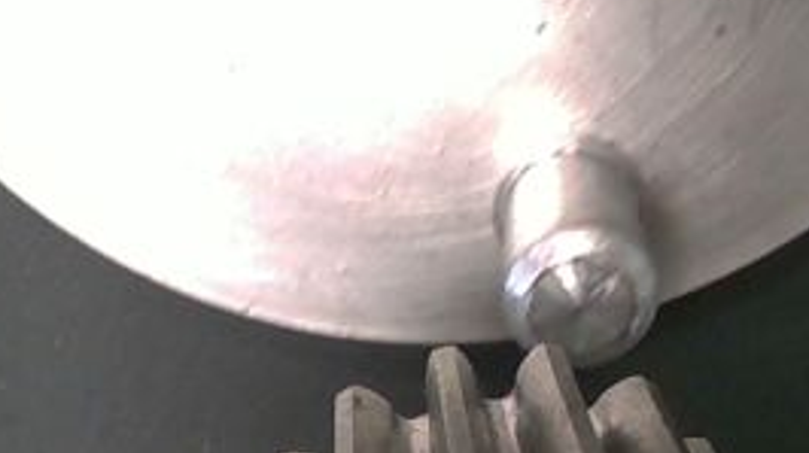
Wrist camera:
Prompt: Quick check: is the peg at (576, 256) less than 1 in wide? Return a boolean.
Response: true

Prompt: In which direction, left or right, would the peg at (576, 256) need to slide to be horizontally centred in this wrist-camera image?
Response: left

